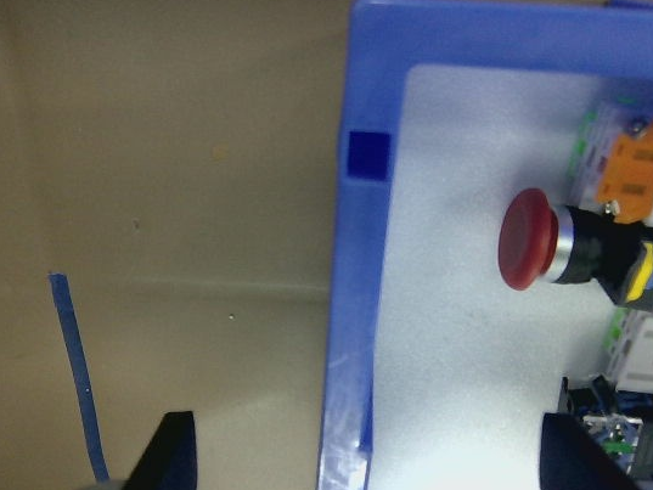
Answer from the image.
depth to the point at (528, 449) (centimeters): 29
the point at (592, 102) depth (centimeters): 21
camera proximity the red mushroom button near (525, 238) vs the point at (124, 415): red mushroom button near (525, 238)
the point at (434, 286) z-depth (centimeters): 26
the point at (350, 155) camera depth (centimeters): 12
